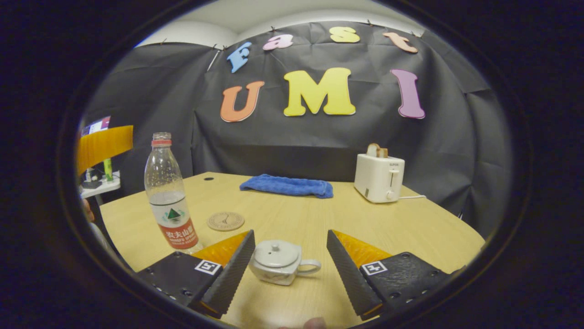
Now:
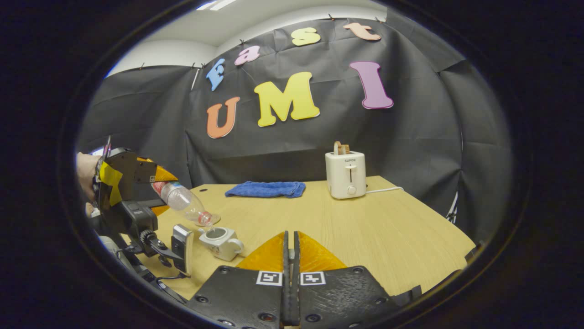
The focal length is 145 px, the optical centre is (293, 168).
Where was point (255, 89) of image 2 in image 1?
[285, 76]
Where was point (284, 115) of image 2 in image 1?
[316, 108]
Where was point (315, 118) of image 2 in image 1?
[350, 116]
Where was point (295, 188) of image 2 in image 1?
[325, 187]
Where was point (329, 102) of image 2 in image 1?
[365, 103]
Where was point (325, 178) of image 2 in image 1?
[352, 180]
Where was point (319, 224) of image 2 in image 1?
[370, 229]
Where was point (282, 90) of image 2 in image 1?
[316, 82]
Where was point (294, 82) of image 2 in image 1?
[331, 76]
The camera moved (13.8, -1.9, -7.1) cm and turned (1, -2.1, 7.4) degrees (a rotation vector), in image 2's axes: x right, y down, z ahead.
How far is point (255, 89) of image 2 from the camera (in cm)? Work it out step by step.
In image 1: (285, 76)
Lens distortion: too large to triangulate
Depth ~ 76.5 cm
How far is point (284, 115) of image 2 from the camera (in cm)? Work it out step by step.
In image 1: (316, 108)
Lens distortion: too large to triangulate
Depth ~ 72.0 cm
